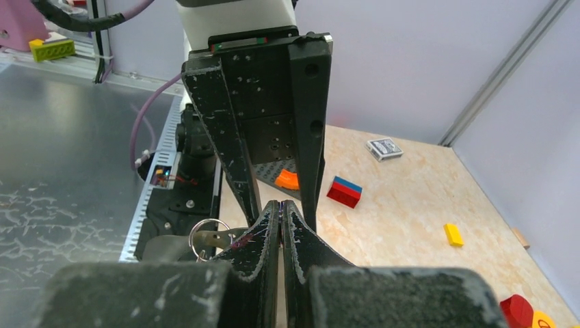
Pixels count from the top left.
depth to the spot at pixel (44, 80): 24.9 in
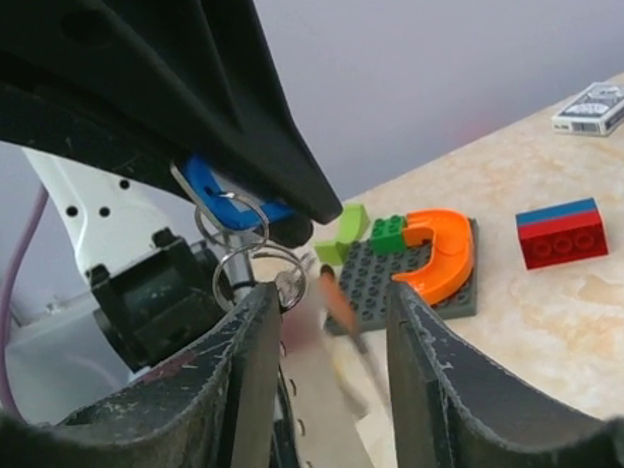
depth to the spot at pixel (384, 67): 28.4 in
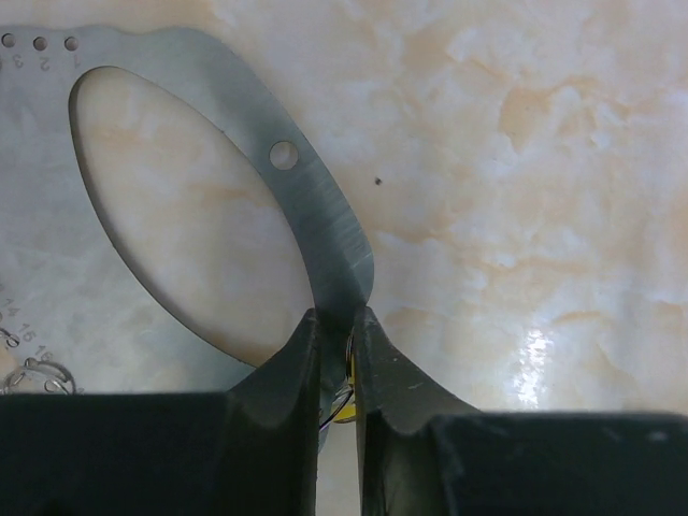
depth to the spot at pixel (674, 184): 6.1 in
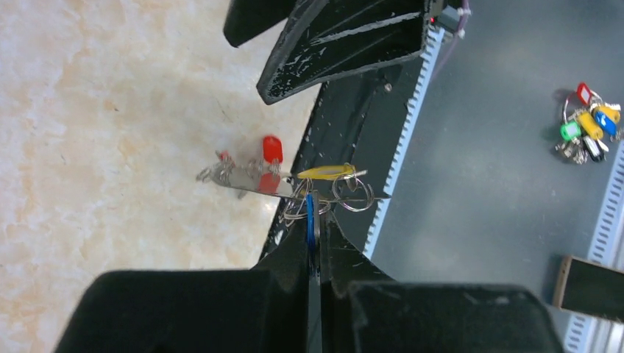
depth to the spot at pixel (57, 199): 12.9 in
